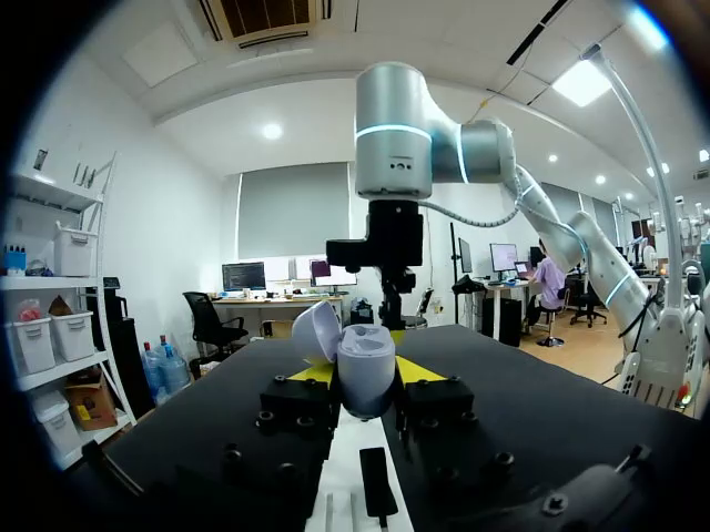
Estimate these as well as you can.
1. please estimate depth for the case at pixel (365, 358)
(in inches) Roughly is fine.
Estimated at 4 inches.
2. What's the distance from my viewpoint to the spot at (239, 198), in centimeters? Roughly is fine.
Roughly 282 centimeters from the viewpoint.
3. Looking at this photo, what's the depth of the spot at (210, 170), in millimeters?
That's 2408 millimeters.
